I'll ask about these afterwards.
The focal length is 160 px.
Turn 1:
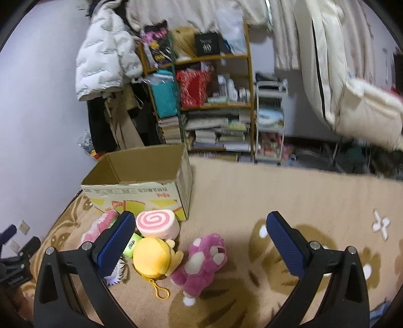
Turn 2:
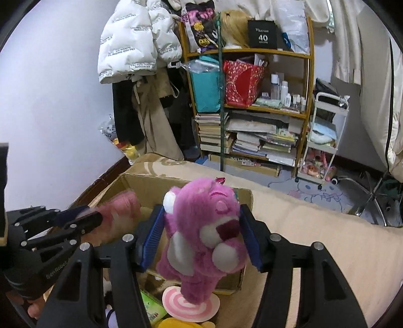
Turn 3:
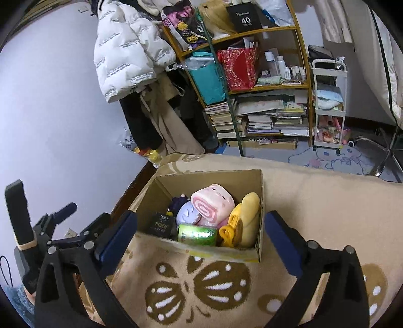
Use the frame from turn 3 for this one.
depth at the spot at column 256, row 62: 68.2 cm.
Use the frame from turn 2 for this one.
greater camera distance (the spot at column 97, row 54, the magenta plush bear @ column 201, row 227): The spot at column 97, row 54.
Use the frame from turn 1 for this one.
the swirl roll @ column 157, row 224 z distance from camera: 26.3 cm.
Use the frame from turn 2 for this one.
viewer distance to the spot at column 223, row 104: 78.1 cm.
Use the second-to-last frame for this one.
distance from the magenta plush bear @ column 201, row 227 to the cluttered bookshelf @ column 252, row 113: 87.8 cm.
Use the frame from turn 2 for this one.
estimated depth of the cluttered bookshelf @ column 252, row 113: 83.9 cm.
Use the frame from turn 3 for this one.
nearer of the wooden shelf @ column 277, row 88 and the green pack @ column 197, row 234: The green pack.
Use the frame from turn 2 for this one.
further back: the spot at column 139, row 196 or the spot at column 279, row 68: The spot at column 279, row 68.
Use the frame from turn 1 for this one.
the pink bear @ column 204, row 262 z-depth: 21.1 cm.
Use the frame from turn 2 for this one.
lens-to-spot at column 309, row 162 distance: 84.7 cm.
